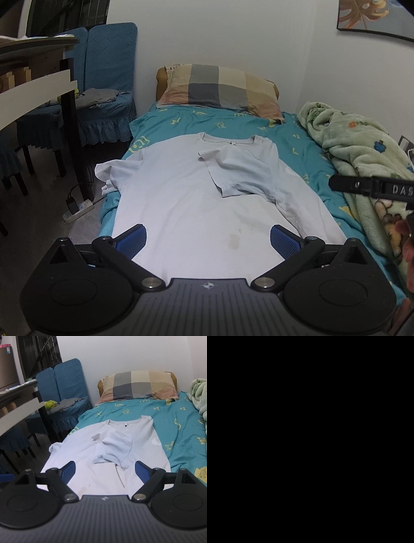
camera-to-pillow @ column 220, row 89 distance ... 1.01 m.
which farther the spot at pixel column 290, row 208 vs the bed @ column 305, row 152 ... The bed @ column 305, row 152.
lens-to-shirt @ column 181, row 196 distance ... 0.38 m.
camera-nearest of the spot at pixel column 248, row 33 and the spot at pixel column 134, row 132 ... The spot at pixel column 134, row 132.
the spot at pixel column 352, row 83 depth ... 0.83 m.
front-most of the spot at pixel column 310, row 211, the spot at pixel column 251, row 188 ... The spot at pixel column 310, row 211.
